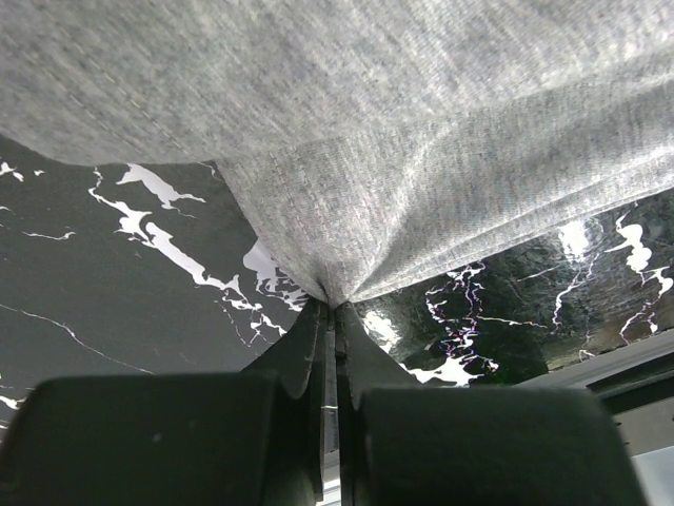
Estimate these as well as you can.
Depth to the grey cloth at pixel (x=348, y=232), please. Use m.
~0.122 meters
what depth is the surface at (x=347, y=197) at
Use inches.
~4.5 inches
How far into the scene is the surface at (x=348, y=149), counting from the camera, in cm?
~10.5 centimeters
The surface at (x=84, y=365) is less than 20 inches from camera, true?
Yes
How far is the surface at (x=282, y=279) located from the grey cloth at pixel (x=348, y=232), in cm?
~3.3 centimeters
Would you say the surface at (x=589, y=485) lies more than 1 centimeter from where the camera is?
Yes
